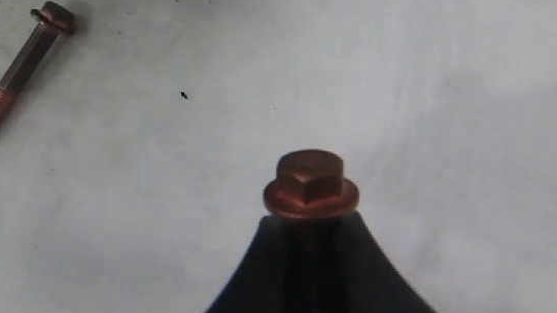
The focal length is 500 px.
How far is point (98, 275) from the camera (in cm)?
22.7
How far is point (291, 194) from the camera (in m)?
0.098
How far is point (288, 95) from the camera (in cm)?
22.3
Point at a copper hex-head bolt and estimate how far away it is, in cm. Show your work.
Position in the image: (309, 188)
Edges: (310, 150), (310, 218)
Size in the image = 218 - 150 = 68 px
True size ≈ 1.4 cm
Depth = focal length · true size / size in the image = 500 · 1.4 / 68 = 10.3 cm
